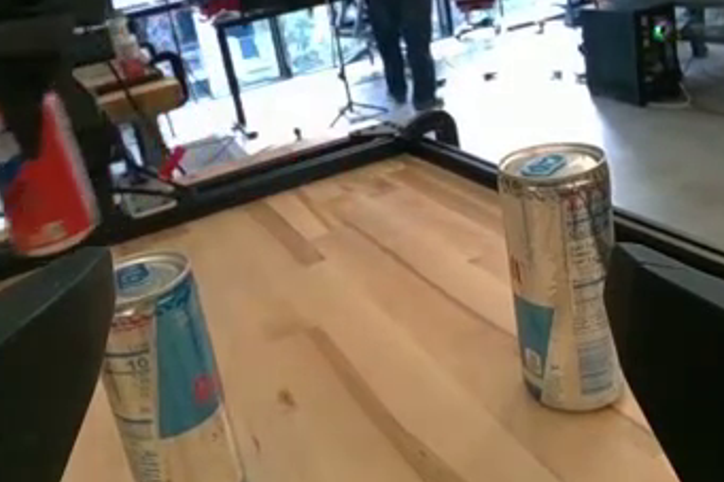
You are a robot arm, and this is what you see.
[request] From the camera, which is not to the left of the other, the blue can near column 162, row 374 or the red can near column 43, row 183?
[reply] the blue can
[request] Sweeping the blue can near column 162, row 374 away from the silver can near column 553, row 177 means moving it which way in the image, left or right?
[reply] left
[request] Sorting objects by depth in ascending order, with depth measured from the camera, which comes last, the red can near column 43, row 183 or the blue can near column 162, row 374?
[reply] the red can
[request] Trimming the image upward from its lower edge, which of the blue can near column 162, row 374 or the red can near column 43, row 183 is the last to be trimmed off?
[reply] the red can
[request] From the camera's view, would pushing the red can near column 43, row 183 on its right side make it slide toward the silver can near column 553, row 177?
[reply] no
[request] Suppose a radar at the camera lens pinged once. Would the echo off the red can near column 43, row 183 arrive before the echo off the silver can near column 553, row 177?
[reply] no
